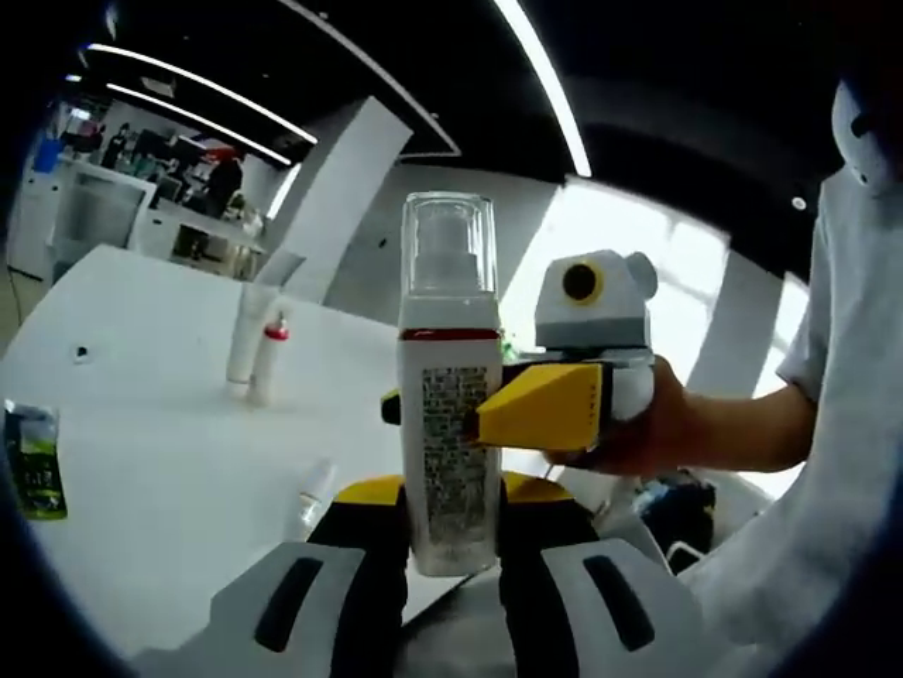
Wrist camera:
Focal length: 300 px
Can you estimate how wide the small red-collared bottle at pixel (449,338) actually is? Give it in metres. Number only.
0.03
Can you tell me which is farther away, the white slanted column at pixel (343,173) or the small red-collared bottle at pixel (449,338)?
white slanted column
